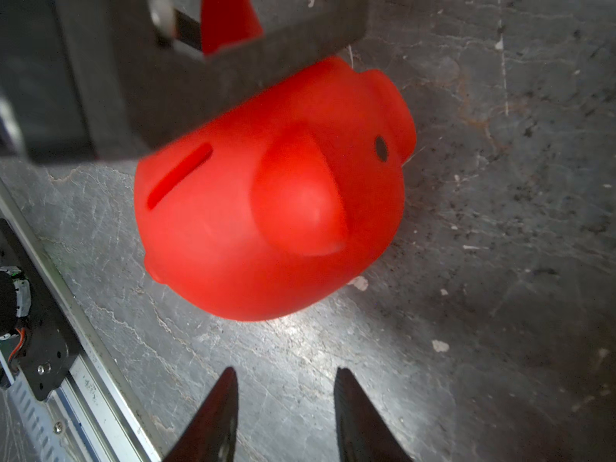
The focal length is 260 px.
Estimate the camera's range to point column 21, row 441. 0.245m.
Distance of point column 516, row 164 from the lens? 0.142m.
How far is point column 394, row 364 from me, looking through this camera? 0.153m.
